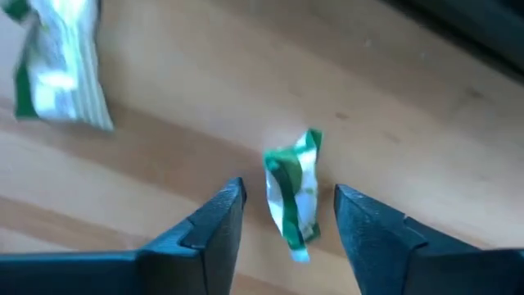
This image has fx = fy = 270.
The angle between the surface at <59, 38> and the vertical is 84 deg.
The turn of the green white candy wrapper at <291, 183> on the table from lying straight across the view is 87 deg.
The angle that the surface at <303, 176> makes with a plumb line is 76 deg.
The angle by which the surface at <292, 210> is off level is 9 deg.
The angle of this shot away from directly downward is 22 deg.
